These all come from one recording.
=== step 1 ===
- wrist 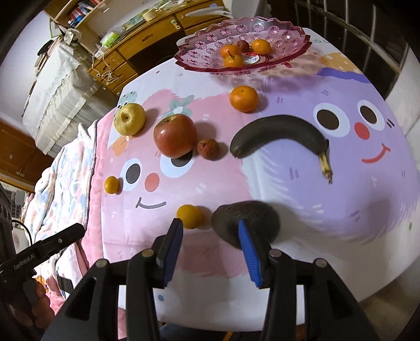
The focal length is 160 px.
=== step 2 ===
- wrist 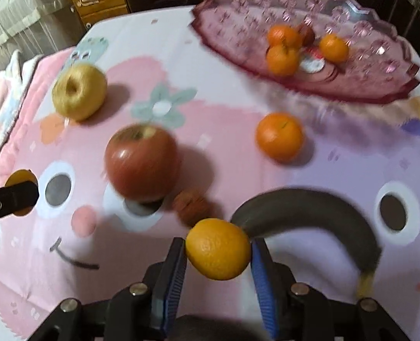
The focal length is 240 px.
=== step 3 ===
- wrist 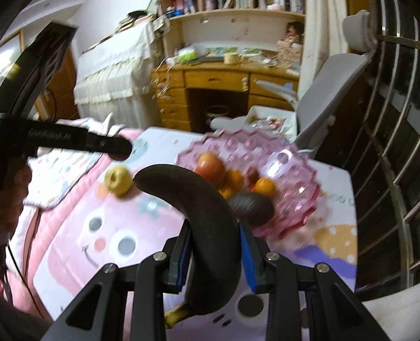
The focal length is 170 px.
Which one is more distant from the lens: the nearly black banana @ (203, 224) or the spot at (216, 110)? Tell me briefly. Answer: I think the spot at (216, 110).
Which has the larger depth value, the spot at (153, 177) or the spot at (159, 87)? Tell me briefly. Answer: The spot at (159, 87) sits farther back.
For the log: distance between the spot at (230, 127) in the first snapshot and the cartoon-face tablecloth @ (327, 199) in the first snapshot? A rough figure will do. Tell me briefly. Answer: Looks like 17 centimetres.
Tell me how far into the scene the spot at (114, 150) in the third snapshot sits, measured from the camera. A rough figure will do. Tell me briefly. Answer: Roughly 14 centimetres.
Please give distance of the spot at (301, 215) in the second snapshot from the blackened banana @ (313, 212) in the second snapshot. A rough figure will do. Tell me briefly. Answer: 1 centimetre
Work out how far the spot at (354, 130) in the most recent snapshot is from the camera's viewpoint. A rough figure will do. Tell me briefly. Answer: Maybe 55 centimetres.
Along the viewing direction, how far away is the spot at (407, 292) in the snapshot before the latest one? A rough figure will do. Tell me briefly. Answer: Estimated at 14 centimetres.
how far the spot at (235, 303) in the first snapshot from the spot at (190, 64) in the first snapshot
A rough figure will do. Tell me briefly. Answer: About 40 centimetres apart.
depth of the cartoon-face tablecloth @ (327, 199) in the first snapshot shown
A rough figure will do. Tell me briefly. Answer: Approximately 16 centimetres.
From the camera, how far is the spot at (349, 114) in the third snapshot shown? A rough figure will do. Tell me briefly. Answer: Roughly 54 centimetres from the viewpoint.
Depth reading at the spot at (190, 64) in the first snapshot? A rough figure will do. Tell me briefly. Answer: It's roughly 24 centimetres from the lens.
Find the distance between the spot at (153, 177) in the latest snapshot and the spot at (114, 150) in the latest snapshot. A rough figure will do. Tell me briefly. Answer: Best guess: 6 centimetres.
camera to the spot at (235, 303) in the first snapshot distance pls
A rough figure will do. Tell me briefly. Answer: I'd estimate 17 centimetres.
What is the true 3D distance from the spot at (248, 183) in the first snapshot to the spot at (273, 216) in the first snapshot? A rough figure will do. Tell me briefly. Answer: ~7 centimetres
